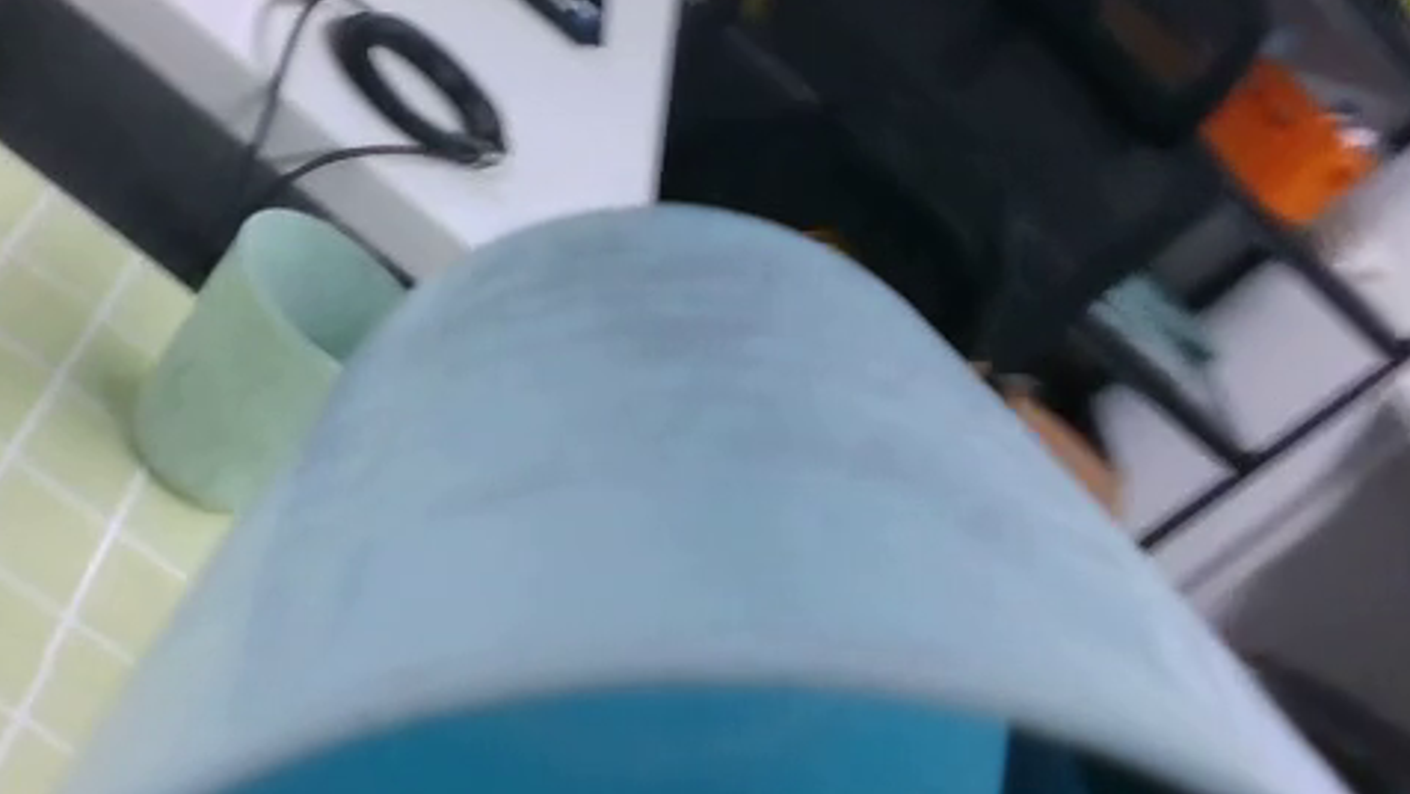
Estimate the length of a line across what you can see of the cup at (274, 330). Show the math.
Physical size: about 11.6 cm
Edge pixels: (169, 487), (340, 235)
Apparent size = sqrt((340 - 169)^2 + (487 - 235)^2) = 305 px
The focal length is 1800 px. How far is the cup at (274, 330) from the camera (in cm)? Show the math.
Distance = focal length * physical size / apparent size = 1800 * 11.6 / 305 = 68.5 cm
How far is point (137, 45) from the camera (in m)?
1.019
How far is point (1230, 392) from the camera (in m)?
4.652
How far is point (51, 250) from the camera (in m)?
0.735
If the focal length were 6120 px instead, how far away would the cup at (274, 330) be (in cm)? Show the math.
Distance = focal length * physical size / apparent size = 6120 * 11.6 / 305 = 232.8 cm
